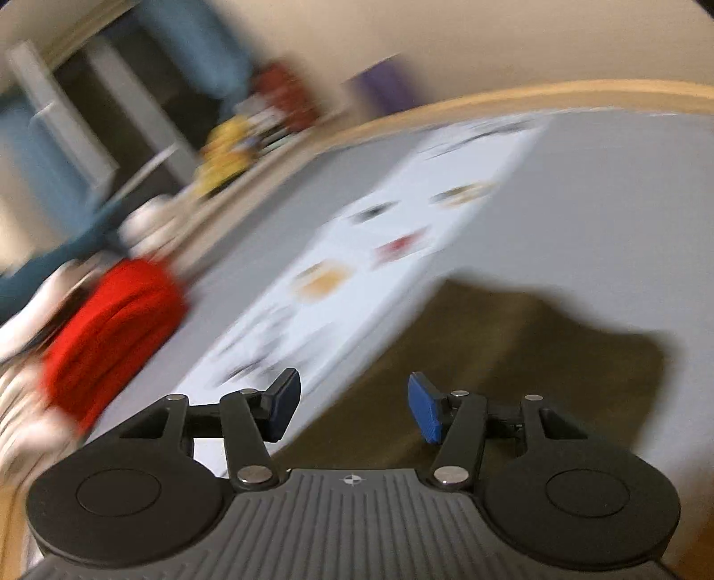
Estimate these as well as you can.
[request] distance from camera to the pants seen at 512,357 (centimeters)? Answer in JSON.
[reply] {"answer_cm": 23.0}
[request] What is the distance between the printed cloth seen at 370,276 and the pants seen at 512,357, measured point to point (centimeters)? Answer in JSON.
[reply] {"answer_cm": 24.6}
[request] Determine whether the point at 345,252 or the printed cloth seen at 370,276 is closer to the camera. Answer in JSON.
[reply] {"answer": "printed cloth seen at 370,276"}
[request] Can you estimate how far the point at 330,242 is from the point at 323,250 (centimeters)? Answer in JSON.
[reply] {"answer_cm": 1.9}
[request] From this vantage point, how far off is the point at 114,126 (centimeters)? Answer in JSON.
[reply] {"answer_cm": 148.0}
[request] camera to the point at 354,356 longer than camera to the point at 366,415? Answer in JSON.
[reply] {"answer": true}
